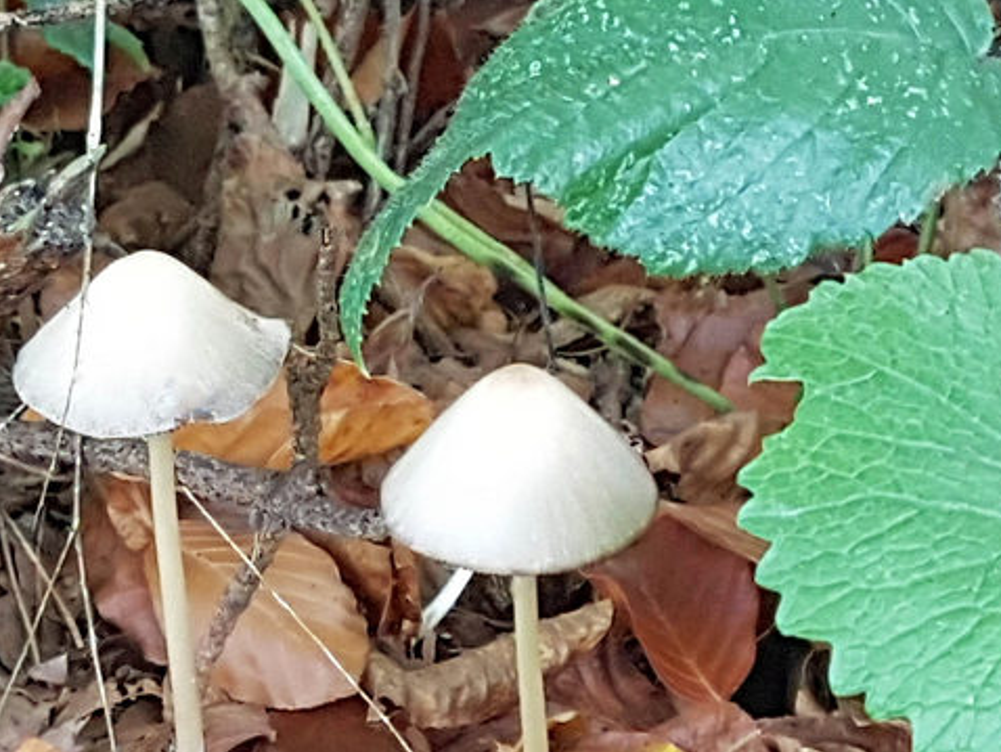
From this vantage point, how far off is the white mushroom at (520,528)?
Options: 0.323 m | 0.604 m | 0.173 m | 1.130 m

0.323 m

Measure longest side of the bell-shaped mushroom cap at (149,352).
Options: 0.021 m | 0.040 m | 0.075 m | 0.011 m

0.040 m

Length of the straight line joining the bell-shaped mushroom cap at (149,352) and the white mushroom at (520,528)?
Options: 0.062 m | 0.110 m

0.062 m

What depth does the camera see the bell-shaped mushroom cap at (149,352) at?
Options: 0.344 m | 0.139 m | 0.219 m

0.344 m

